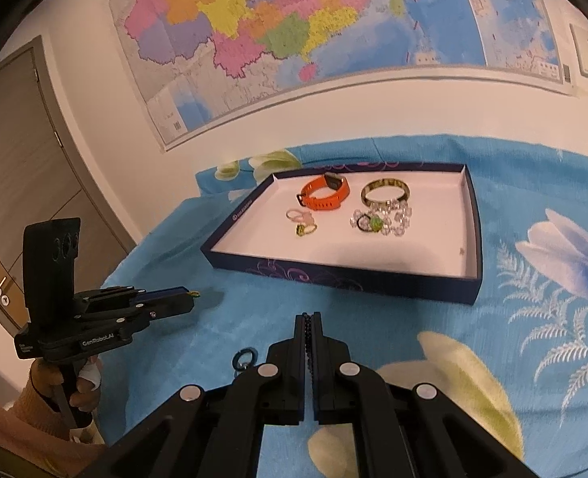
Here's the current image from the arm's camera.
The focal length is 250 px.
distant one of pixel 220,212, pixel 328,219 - pixel 220,212
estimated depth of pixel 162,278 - 33 centimetres
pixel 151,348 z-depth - 23 centimetres
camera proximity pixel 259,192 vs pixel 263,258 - pixel 263,258
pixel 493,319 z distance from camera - 13 centimetres
